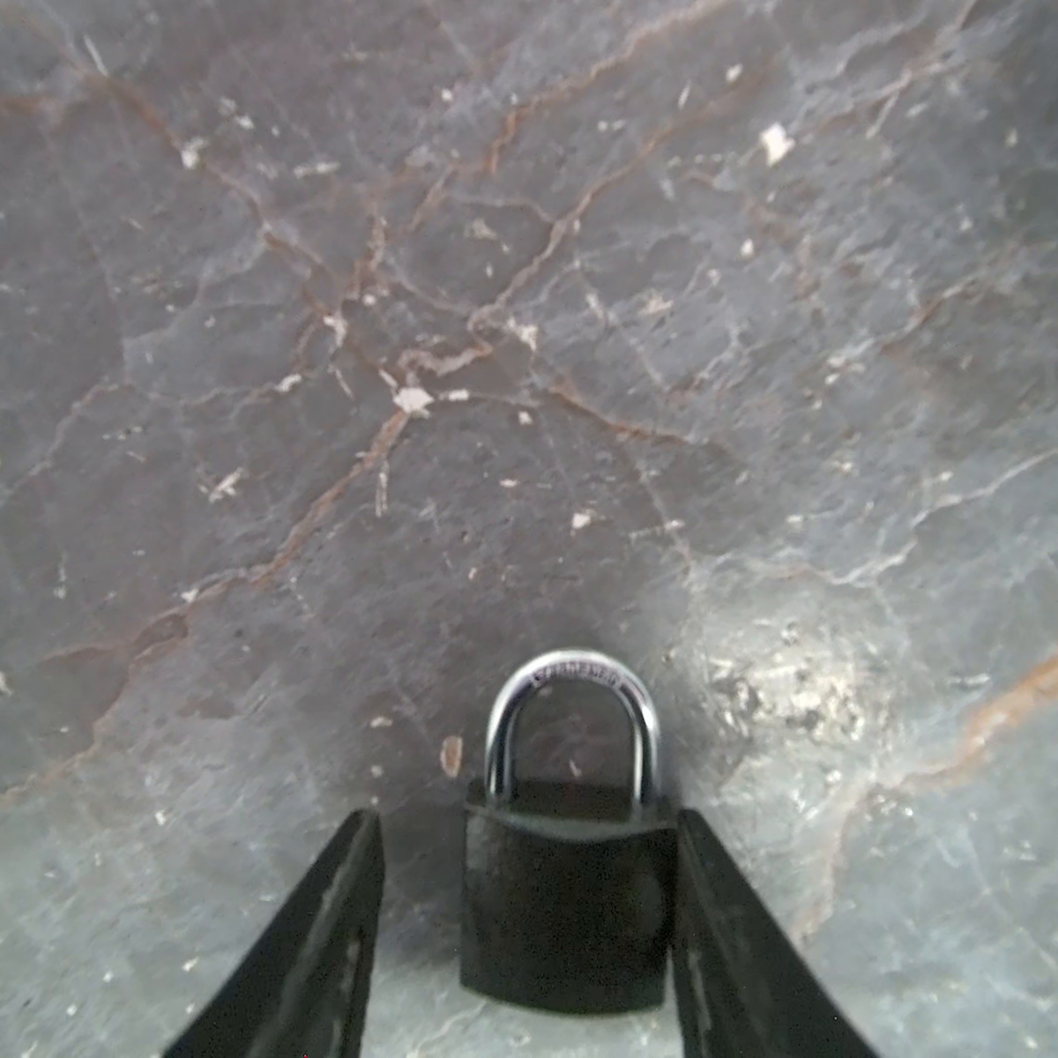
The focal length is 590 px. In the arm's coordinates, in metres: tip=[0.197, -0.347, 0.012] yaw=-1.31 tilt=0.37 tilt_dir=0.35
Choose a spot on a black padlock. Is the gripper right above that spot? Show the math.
Black padlock: at (561, 906)
Going straight down, the gripper lands at: (511, 852)
Error right in the picture ≈ 0.007 m
Error up in the picture ≈ -0.001 m
Picture right, in the arm's axes = (cos(yaw), sin(yaw)) = (cos(-1.31), sin(-1.31)) = (0.258, -0.966)
Picture up, in the arm's axes = (-sin(yaw), cos(yaw)) = (0.966, 0.258)
Move = error right × picture right + error up × picture up = 0.007 × (0.258, -0.966) + (-0.001) × (0.966, 0.258) = (0.001, -0.007) m
New position = tip + move = (0.197, -0.347) + (0.001, -0.007) = (0.198, -0.354) m
Length of the move = √(0.001² + (-0.007)²) = 0.007 m
Lined up (within 0.02 m)? 0.007 < 0.02, so yes
